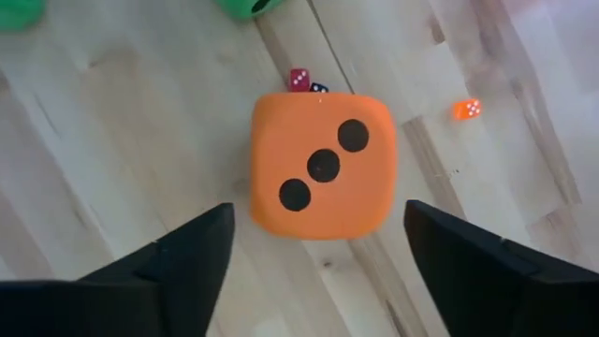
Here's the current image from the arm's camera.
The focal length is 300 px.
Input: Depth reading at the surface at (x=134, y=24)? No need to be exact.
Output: 220 mm from the camera.
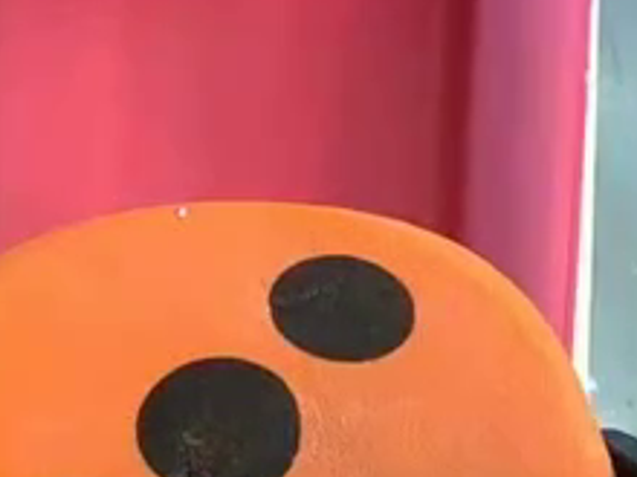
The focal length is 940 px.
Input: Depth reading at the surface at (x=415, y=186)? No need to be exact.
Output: 276 mm from the camera.
